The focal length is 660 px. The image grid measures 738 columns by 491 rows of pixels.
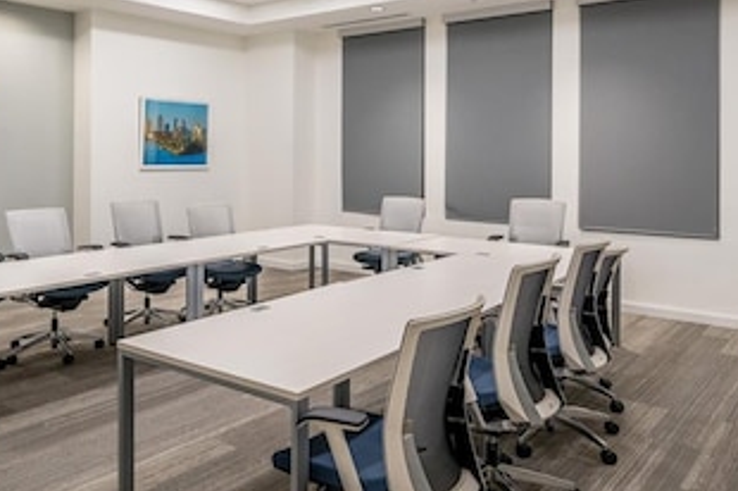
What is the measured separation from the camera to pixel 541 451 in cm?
347

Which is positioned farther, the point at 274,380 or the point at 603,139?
the point at 603,139

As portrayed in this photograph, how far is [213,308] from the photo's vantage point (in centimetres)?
582

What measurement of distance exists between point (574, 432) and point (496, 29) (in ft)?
14.3

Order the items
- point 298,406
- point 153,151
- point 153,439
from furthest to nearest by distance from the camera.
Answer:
point 153,151 > point 153,439 > point 298,406

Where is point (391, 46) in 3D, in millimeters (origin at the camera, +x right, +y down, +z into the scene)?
(241, -2309, 7456)

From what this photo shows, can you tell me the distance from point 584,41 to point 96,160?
195 inches

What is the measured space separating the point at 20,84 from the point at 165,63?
63.5 inches

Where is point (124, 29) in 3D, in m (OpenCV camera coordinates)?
(-2.66, -2.35, 6.77)

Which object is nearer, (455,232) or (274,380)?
(274,380)

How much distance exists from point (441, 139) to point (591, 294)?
3.90 m

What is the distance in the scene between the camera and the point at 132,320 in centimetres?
552

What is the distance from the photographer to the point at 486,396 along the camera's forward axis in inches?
112

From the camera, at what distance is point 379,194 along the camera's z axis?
25.5ft

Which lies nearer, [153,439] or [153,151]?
[153,439]

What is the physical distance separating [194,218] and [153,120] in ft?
5.76

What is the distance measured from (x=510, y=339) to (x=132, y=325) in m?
3.73

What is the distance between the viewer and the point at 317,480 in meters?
2.16

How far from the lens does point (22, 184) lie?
251 inches

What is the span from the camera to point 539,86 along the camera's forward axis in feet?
21.3

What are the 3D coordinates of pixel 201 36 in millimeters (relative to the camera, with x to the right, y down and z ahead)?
(-2049, -2538, 7647)

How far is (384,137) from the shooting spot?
7.63 meters

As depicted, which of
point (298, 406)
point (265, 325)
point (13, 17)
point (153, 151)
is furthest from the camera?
point (153, 151)
